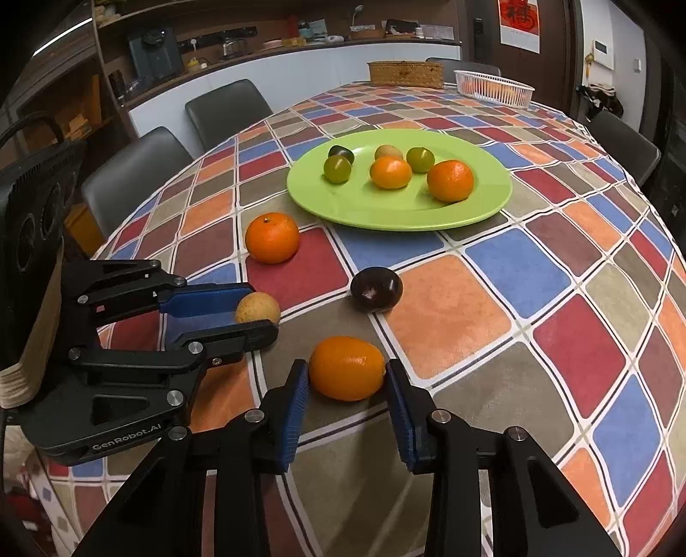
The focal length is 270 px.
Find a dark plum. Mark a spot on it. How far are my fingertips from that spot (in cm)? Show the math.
Where the fingertips would meet: at (349, 368), depth ≈ 12.9 cm
Dark plum: at (376, 288), depth ≈ 14.0 cm
Forward = object depth - fingertip depth = 14.0 - 12.9 = 1.1 cm
Right of the fingertips ≈ 1.5 cm
Down from the fingertips ≈ -4.0 cm
Straight-line distance = √(forward² + right² + down²) = √(1.1² + 1.5² + (-4.0)²) = 4.4 cm
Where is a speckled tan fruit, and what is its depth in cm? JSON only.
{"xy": [257, 309], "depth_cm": 14.1}
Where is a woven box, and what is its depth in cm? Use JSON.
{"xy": [405, 74], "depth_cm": 63.4}
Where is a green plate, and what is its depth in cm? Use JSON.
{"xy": [472, 214], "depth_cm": 16.8}
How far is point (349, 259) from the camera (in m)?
0.183
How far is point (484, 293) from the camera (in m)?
0.151
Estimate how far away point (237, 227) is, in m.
0.231
